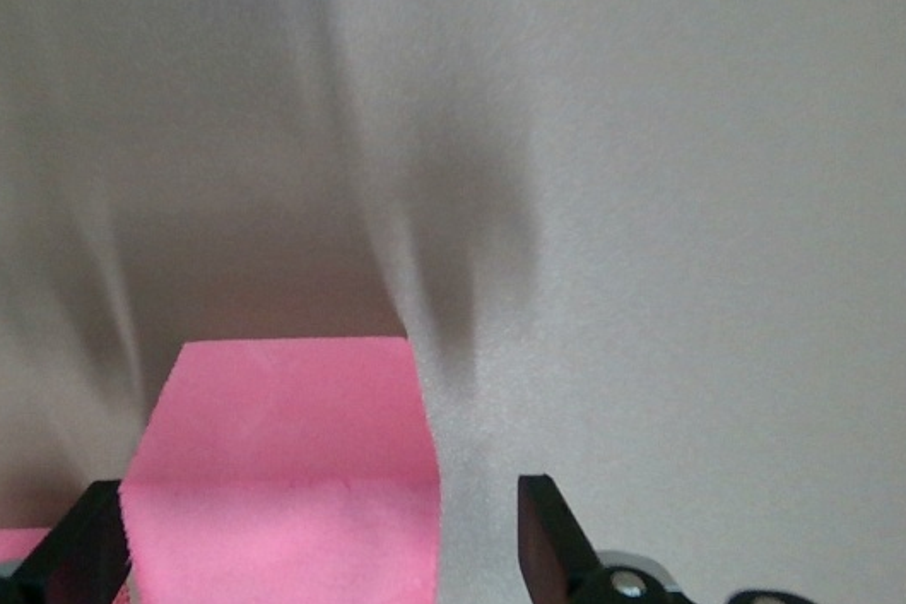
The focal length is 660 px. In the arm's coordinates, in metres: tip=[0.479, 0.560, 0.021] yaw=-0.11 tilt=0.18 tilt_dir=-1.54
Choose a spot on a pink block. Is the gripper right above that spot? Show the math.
Pink block: at (282, 485)
Going straight down, the gripper lands at: (324, 485)
Gap right in the picture ~ -0.005 m
Gap up in the picture ~ 0.030 m
Picture right, in the arm's axes = (cos(yaw), sin(yaw)) = (cos(-0.11), sin(-0.11)) = (0.994, -0.110)
Picture up, in the arm's axes = (-sin(yaw), cos(yaw)) = (0.110, 0.994)
Move = gap right * picture right + gap up * picture up = -0.005 * (0.994, -0.110) + 0.030 * (0.110, 0.994) = (-0.002, 0.030) m
Target = tip + move = (0.479, 0.560) + (-0.002, 0.030) = (0.477, 0.590) m
Distance to move = sqrt((-0.002)**2 + 0.030**2) = 0.030 m
Lined up (within 0.02 m)? 0.030 >= 0.02, so no
